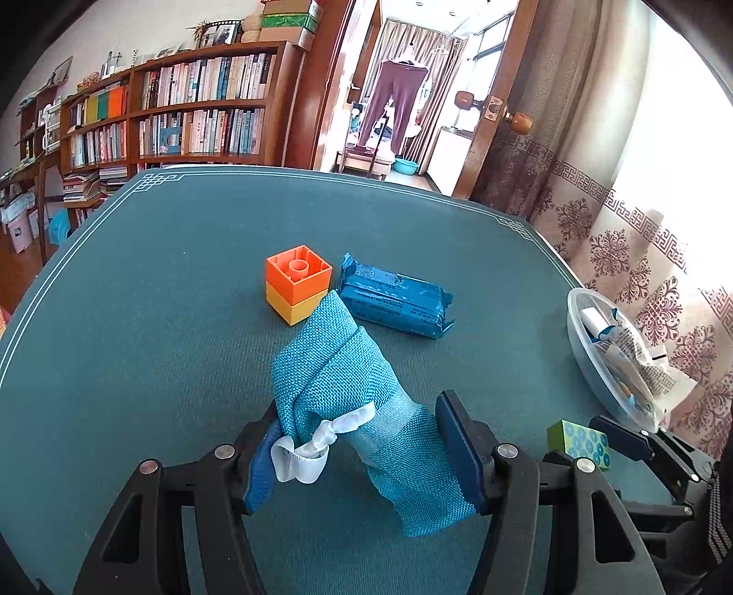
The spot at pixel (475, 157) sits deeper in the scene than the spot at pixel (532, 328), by 9.1 inches.
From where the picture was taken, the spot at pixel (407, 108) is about 74.9 inches away.
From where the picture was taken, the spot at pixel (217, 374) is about 6.0 inches away.
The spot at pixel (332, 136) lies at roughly 89.7 inches from the camera.
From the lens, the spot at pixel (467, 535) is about 4.6 inches away.
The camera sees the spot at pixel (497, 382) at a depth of 7.9 inches.
